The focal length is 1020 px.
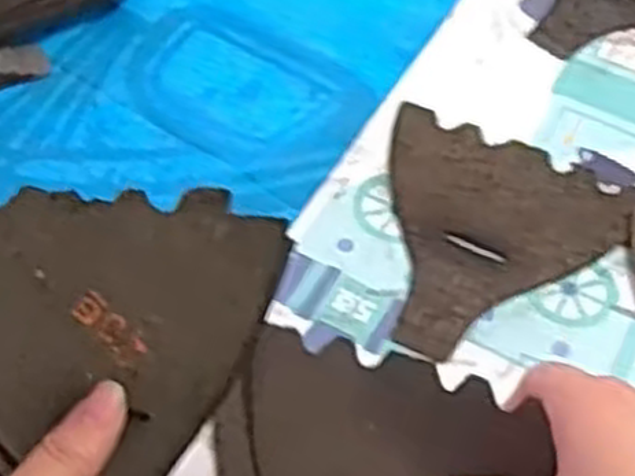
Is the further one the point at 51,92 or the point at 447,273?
the point at 51,92

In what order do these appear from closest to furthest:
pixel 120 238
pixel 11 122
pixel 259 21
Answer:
pixel 120 238, pixel 11 122, pixel 259 21

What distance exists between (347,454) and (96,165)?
200mm

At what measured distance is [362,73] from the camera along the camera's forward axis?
1.792 ft

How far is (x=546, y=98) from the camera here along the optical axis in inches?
20.33

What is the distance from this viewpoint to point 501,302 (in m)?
0.443

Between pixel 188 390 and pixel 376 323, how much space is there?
0.380ft

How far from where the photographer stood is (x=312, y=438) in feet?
1.299

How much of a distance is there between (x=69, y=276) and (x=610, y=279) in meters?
0.239

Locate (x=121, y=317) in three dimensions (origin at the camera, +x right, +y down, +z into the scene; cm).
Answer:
(-6.6, 2.7, 34.1)

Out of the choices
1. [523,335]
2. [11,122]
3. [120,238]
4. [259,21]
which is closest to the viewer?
[120,238]

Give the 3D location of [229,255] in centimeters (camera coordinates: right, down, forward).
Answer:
(-3.1, 0.6, 35.4)

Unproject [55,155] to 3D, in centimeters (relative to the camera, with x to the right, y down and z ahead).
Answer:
(-13.1, -4.1, 50.6)

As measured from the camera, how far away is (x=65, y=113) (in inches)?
20.51

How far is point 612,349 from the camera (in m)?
0.431

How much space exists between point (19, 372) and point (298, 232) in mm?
169

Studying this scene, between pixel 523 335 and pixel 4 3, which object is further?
pixel 4 3

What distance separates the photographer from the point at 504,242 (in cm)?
45.9

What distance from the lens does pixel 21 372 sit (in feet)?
1.064

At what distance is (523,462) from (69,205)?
185 mm

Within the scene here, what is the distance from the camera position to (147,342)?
13.48 inches

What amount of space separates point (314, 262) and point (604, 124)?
0.165 m

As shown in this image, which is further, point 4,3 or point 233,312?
point 4,3
